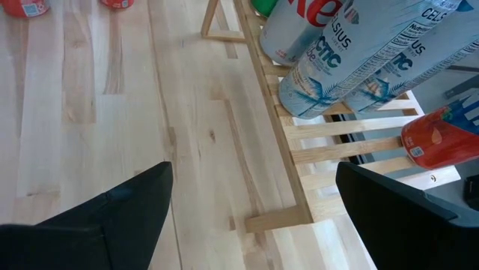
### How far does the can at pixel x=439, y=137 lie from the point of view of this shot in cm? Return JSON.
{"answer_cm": 26.1}

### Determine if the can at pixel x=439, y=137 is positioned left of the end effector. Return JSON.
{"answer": false}

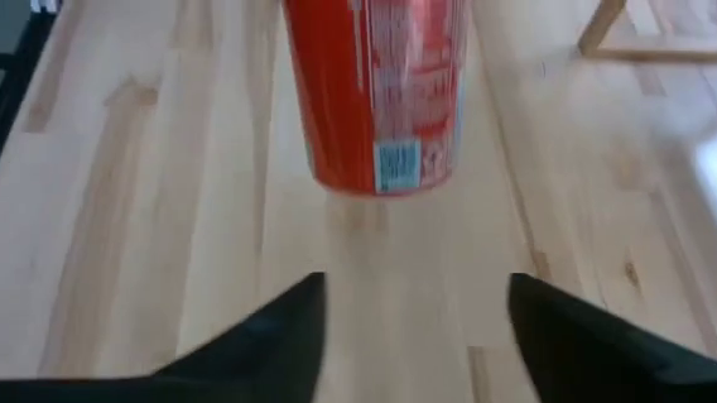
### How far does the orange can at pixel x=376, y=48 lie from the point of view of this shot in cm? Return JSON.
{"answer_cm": 12.8}

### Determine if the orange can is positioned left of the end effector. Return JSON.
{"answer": true}

